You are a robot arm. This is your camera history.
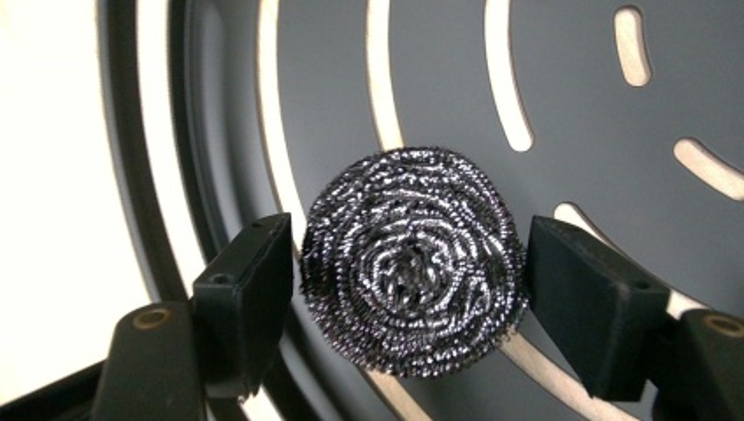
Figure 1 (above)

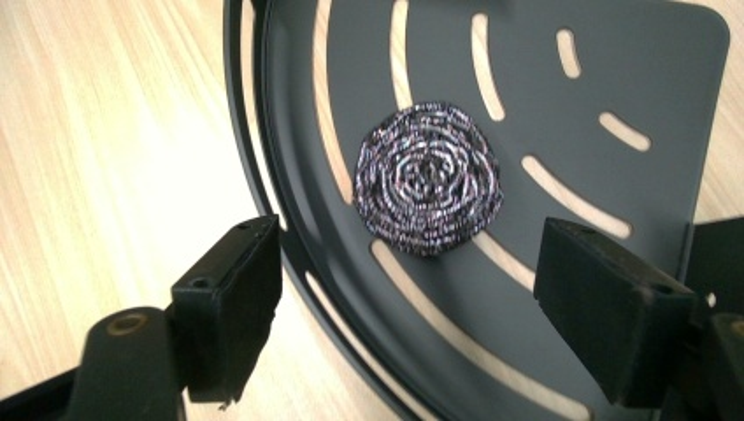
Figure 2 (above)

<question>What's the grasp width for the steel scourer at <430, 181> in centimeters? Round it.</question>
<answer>5</answer>
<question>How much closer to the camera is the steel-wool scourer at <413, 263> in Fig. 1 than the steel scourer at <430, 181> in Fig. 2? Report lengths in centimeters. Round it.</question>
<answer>6</answer>
